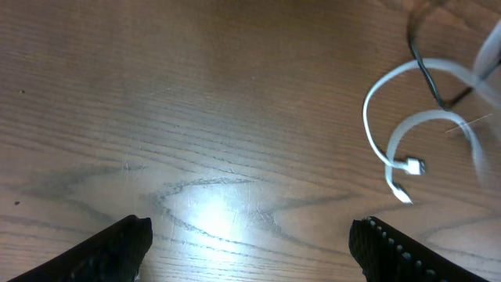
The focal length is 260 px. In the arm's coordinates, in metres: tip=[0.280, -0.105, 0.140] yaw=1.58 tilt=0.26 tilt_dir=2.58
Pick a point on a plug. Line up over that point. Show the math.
Plug: at (415, 168)
Where the gripper would land: (229, 139)
Gap right in the picture ~ 0.201 m
Gap up in the picture ~ -0.037 m
Picture right, in the arm's axes = (cos(yaw), sin(yaw)) = (cos(1.58), sin(1.58)) = (-0.009, 1.000)
Picture up, in the arm's axes = (-sin(yaw), cos(yaw)) = (-1.000, -0.009)
Move = gap right * picture right + gap up * picture up = 0.201 * (-0.009, 1.000) + (-0.037) * (-1.000, -0.009) = (0.035, 0.201) m
Goal = tip + move = (0.280, -0.105) + (0.035, 0.201) = (0.315, 0.096) m
Length of the move = sqrt(0.035**2 + 0.201**2) = 0.204 m
Lined up already (within 0.02 m)? 0.204 >= 0.02, so no
